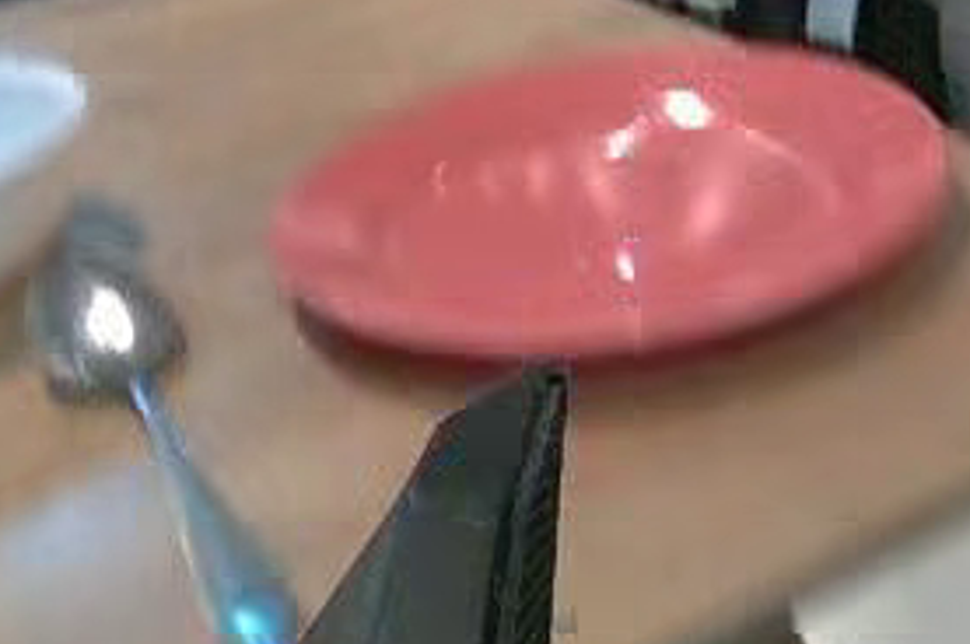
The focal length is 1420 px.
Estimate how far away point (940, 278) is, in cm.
37.8
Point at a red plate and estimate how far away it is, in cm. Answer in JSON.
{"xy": [646, 197], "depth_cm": 44.1}
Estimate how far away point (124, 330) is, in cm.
38.9
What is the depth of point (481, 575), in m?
0.079
